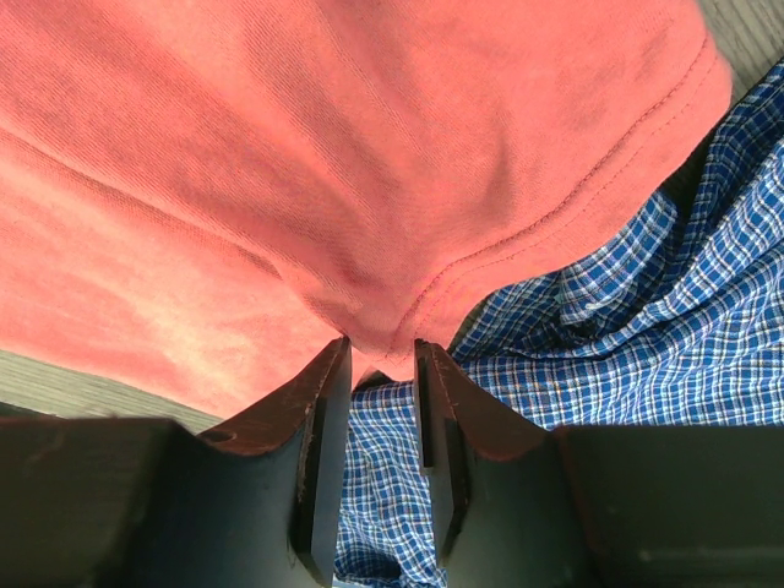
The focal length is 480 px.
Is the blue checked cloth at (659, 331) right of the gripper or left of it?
My answer: right.

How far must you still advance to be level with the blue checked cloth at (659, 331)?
About 1.7 centimetres along the axis.

